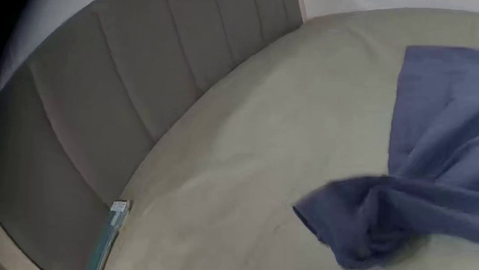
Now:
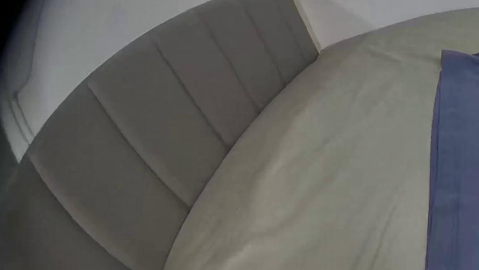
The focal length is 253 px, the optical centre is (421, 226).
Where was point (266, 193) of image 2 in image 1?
[229, 133]
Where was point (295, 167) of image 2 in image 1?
[258, 115]
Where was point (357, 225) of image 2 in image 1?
[298, 161]
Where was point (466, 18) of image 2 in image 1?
[446, 17]
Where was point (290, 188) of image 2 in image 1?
[250, 131]
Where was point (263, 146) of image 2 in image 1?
[233, 95]
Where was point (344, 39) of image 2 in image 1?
[330, 13]
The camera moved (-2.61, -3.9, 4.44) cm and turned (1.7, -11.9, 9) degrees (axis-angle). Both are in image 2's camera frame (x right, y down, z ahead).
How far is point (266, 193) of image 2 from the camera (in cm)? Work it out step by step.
Same point in image 1: (229, 133)
Lens distortion: too large to triangulate
Depth by eye ≈ 26.8 cm
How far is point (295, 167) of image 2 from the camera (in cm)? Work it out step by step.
Same point in image 1: (258, 115)
Lens distortion: too large to triangulate
Depth by eye ≈ 28.0 cm
